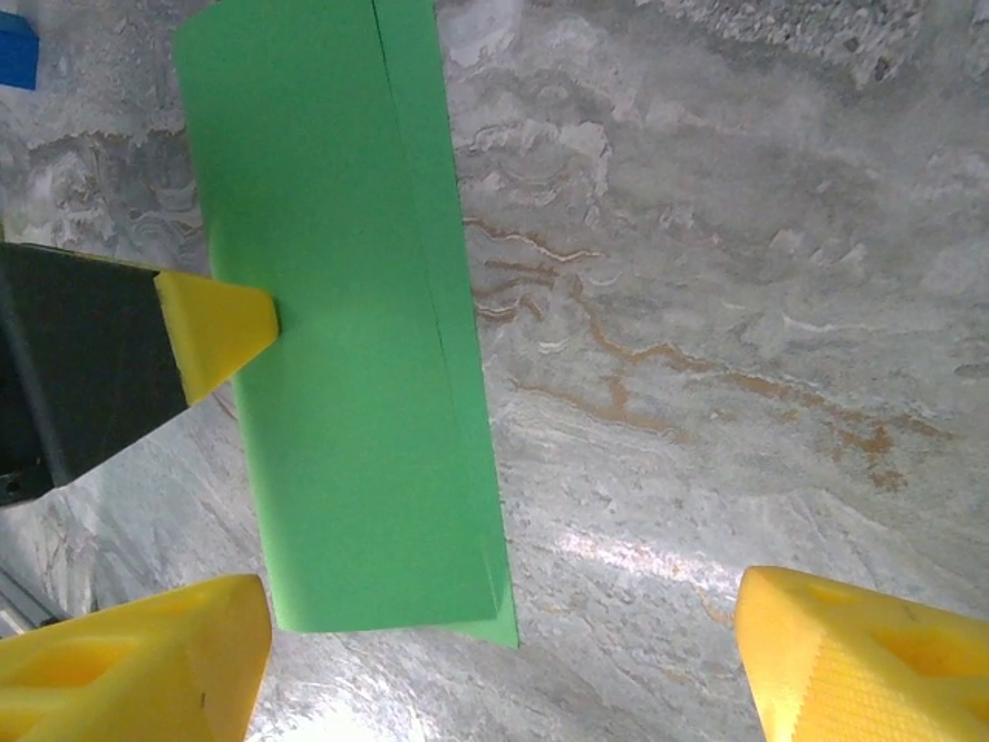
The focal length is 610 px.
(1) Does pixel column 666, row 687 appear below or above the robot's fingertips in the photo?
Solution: below
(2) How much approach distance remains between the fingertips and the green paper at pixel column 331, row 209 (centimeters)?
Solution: 11.7
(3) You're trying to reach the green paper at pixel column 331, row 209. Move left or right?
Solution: left
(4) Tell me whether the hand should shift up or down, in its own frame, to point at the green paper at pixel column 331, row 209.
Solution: up
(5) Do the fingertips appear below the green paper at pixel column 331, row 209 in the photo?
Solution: yes
